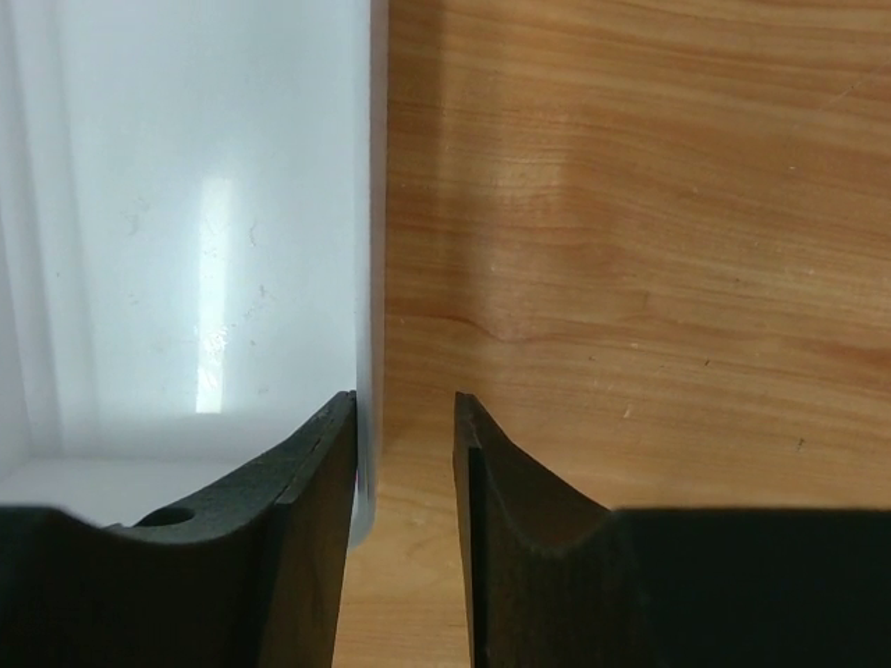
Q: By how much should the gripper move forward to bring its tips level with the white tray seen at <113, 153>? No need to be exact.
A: Close to 6 cm.
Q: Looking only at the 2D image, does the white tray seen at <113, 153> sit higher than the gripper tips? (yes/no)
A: Yes.
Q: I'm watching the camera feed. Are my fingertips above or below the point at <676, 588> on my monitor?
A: In the picture, the fingertips are above the point at <676, 588>.
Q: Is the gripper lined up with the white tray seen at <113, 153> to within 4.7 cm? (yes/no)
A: no
